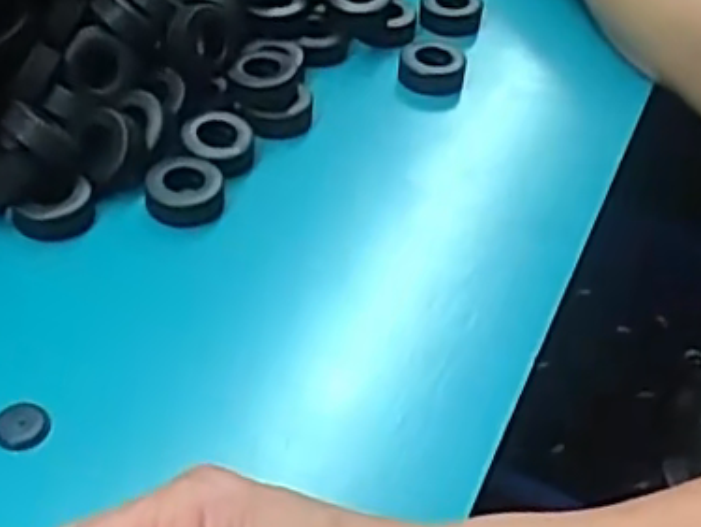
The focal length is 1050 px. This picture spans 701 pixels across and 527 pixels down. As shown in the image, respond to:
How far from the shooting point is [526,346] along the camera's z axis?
1.528ft

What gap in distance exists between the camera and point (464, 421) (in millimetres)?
441

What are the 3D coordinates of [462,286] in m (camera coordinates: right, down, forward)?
(0.052, 0.011, 0.494)

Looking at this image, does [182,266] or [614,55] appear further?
[614,55]

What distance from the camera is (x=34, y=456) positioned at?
0.405 m

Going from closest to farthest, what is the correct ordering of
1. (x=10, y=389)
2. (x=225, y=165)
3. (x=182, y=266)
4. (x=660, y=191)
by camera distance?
(x=10, y=389)
(x=182, y=266)
(x=225, y=165)
(x=660, y=191)

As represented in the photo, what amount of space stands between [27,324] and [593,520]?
24.8 cm

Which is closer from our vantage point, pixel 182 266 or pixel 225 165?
pixel 182 266

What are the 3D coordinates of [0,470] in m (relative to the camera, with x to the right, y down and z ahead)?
(-0.134, 0.079, 0.399)

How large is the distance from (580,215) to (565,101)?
12.6 cm

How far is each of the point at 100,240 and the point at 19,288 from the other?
0.150ft

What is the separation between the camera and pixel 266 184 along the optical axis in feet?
1.756

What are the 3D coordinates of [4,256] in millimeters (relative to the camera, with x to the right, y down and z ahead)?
(-162, -3, 485)

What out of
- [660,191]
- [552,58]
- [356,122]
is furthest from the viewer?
[660,191]

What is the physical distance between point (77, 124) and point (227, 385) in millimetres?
173

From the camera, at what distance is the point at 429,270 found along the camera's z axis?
501 millimetres

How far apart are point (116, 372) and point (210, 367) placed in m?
0.039

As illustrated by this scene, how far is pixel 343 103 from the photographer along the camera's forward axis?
1.972 feet

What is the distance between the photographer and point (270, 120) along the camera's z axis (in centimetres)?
56.9

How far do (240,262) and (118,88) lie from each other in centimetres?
12.8

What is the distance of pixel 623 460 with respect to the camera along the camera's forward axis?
712 mm

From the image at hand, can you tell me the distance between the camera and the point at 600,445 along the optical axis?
725 mm

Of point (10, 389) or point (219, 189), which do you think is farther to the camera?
point (219, 189)
